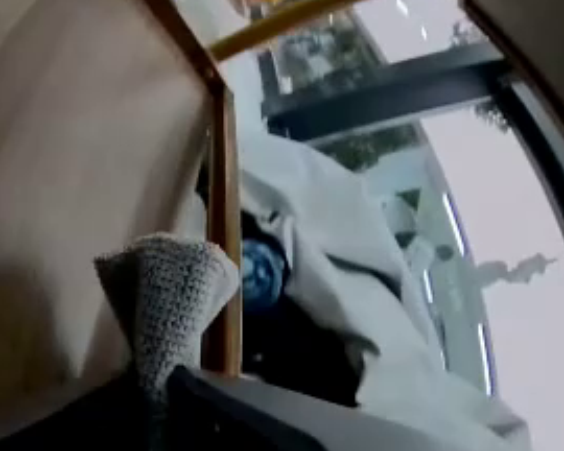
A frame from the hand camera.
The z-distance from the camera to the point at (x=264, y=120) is 80.4cm.
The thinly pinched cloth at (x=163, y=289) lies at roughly 9.5cm from the camera.
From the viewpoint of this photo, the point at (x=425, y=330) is 36.1cm away.
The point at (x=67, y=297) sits 10.2cm from the camera.
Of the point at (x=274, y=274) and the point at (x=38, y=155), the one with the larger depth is the point at (x=274, y=274).
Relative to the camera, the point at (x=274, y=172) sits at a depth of 40.2cm.
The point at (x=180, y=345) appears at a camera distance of 9.4cm.
